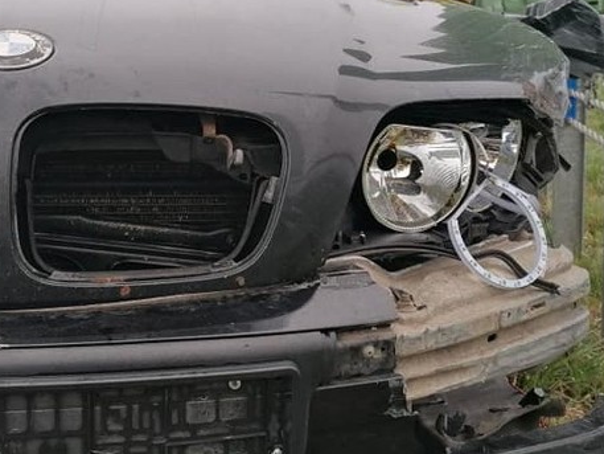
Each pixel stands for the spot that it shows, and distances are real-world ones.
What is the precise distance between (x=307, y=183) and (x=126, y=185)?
0.35 m

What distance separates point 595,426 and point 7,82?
1.30 m

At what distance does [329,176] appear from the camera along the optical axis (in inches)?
65.6

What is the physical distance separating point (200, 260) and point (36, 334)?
36 centimetres

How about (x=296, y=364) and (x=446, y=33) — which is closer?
(x=296, y=364)

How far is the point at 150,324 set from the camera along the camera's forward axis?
1.51 metres

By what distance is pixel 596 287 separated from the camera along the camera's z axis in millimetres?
4331

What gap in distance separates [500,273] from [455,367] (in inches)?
9.8

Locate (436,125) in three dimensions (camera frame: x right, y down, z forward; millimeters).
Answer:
(258, -197, 1834)

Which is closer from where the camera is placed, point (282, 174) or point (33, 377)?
point (33, 377)

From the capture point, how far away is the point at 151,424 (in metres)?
1.47

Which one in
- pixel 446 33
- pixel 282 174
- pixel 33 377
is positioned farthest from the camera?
pixel 446 33

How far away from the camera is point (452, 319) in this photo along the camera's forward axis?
67.0 inches

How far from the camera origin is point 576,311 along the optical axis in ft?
6.51

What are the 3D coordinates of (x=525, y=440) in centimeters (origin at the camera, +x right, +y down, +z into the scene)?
(42, 40, 184)

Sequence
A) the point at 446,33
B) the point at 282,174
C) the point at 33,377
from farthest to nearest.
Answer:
the point at 446,33 → the point at 282,174 → the point at 33,377

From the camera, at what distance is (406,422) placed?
65.4 inches

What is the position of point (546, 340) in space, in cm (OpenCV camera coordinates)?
(47, 22, 187)

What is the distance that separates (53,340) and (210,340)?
0.25m

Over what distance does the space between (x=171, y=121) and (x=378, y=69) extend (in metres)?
0.41

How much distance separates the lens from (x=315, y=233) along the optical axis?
1668 millimetres

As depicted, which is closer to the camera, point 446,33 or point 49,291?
point 49,291

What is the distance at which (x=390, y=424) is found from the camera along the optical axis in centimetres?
165
